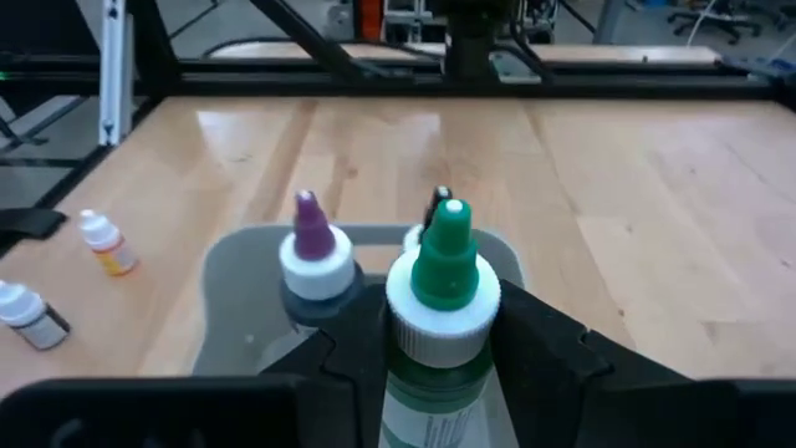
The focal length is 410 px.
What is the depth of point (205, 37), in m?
2.796
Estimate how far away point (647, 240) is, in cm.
29.6
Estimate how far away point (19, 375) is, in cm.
21.8
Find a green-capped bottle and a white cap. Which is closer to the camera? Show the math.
Green-capped bottle: at (443, 286), depth ≈ 8.4 cm
White cap: at (23, 306), depth ≈ 21.1 cm
Compare the depths: 8.4 < 21.1
Closer: green-capped bottle
